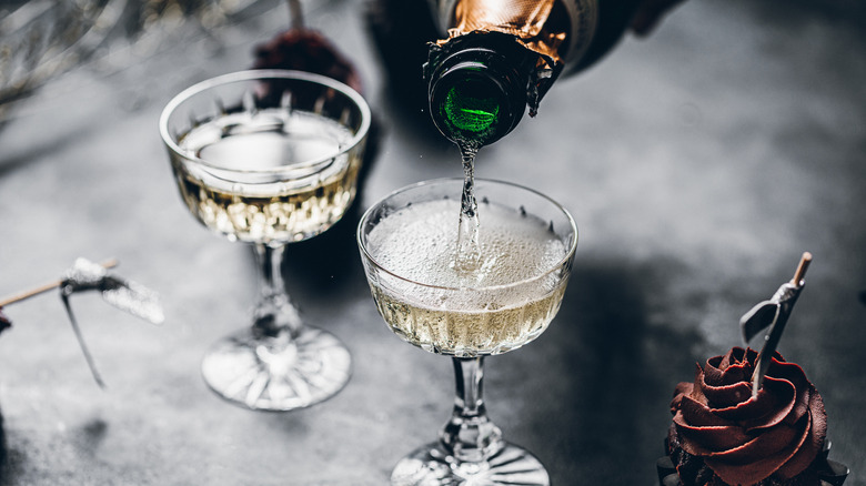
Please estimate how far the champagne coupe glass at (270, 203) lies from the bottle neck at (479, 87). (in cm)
About 11.1 cm, straight-line.

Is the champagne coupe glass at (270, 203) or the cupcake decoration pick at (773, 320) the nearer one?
The cupcake decoration pick is the nearer one.

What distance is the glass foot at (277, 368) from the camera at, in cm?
59.4 cm.

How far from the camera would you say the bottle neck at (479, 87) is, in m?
Close to 0.473 m.

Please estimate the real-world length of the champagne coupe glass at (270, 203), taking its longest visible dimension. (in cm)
13.9 cm.

